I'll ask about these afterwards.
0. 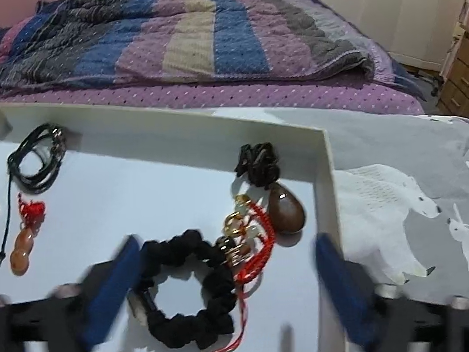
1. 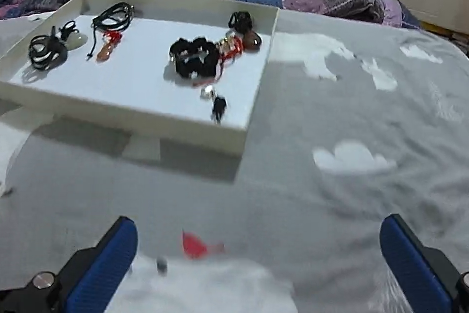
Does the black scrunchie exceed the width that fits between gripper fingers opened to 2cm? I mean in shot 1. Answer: Yes.
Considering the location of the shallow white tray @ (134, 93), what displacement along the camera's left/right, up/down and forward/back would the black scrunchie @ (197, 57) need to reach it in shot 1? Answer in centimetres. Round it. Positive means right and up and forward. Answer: -6, -4, -2
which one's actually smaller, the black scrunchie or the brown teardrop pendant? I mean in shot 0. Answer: brown teardrop pendant
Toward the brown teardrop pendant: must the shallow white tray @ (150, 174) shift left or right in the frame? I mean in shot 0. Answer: right
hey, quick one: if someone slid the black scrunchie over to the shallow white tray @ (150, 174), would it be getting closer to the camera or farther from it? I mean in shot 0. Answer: farther
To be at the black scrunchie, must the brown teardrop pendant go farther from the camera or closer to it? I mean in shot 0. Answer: closer
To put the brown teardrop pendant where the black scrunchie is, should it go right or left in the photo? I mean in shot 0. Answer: left
